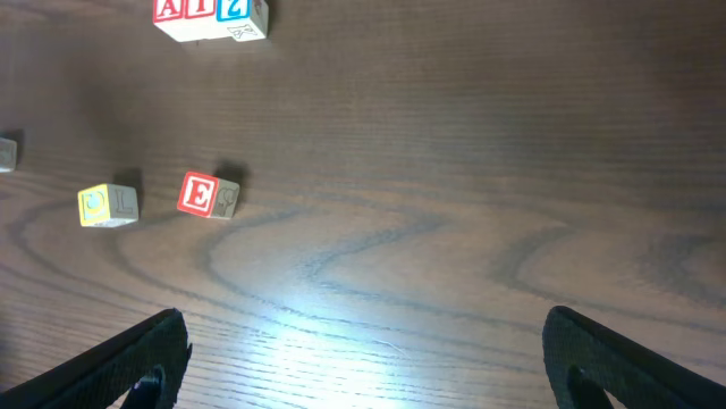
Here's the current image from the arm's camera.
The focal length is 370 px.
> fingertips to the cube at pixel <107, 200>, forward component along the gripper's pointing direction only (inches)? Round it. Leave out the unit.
8
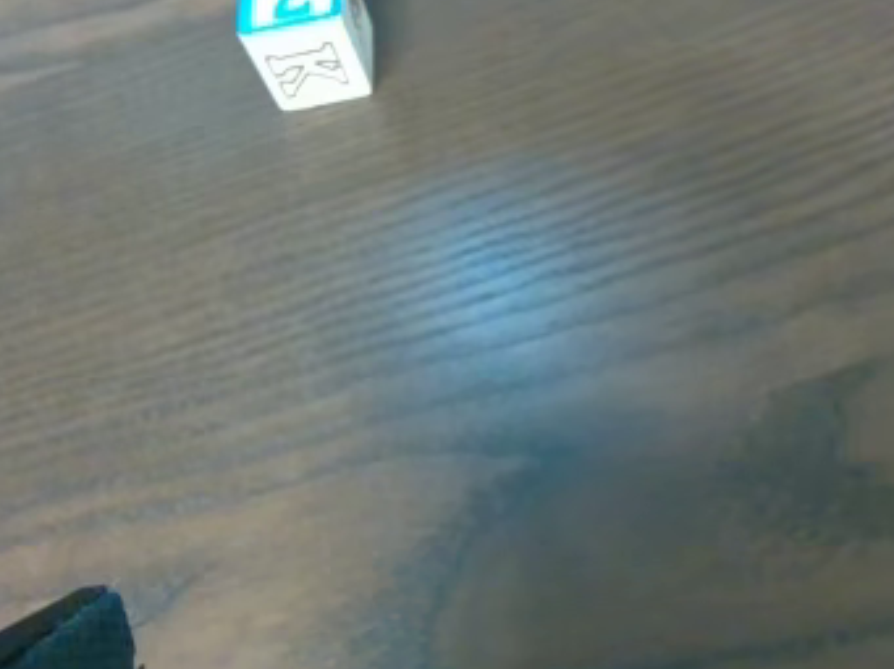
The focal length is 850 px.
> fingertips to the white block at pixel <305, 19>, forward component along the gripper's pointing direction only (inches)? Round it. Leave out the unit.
7
